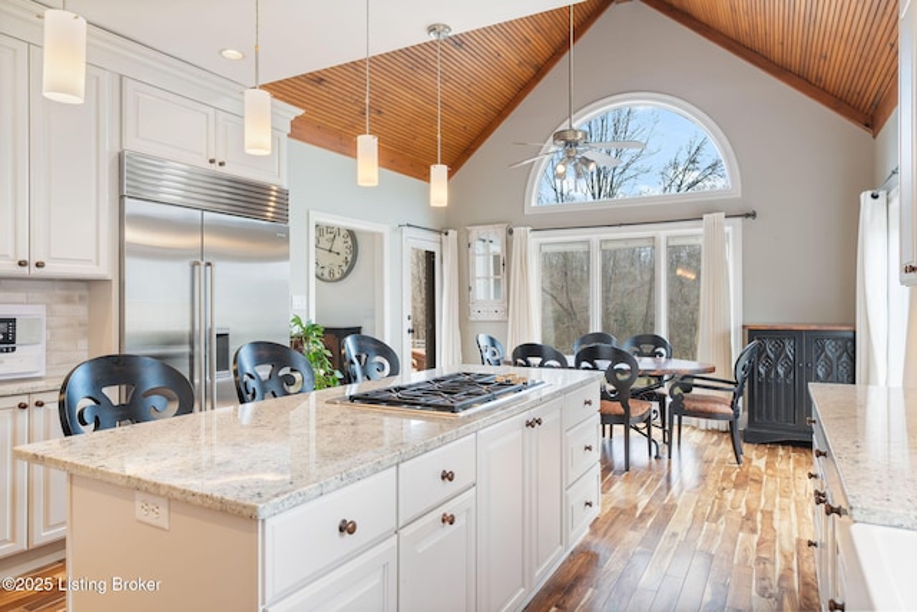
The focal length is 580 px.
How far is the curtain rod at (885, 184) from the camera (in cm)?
444.5
